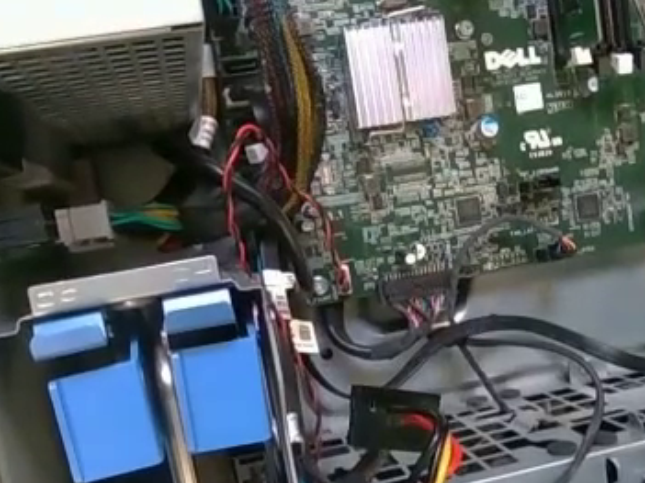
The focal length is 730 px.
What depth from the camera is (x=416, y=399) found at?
190mm

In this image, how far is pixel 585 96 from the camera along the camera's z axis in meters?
0.341

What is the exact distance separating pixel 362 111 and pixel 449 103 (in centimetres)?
3.9

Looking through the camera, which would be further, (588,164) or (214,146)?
(588,164)

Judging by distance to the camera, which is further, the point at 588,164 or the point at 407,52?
the point at 588,164

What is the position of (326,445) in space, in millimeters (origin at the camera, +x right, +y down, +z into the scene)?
(2, 90, 315)

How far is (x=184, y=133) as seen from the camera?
306mm

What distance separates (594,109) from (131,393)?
26.0 cm

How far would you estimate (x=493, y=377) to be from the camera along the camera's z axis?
1.141 feet

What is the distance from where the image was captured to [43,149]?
0.739 feet

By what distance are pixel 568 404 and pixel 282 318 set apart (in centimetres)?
14.3

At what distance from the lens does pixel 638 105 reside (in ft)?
1.138

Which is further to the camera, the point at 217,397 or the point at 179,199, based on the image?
the point at 179,199

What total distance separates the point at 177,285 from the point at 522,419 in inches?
7.43

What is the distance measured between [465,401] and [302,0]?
0.194 m

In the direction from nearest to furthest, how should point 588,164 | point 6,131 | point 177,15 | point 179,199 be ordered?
point 177,15, point 6,131, point 179,199, point 588,164

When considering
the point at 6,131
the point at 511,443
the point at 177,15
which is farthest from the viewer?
the point at 511,443

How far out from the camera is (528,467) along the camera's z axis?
0.254 metres

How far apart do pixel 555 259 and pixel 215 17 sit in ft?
0.598

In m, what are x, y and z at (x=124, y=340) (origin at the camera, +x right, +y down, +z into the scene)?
(-0.049, 0.025, 0.178)

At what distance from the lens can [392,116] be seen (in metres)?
0.320

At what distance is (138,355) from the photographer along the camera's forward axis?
0.584 feet

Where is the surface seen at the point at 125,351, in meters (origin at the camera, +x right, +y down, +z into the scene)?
(-0.048, 0.027, 0.177)
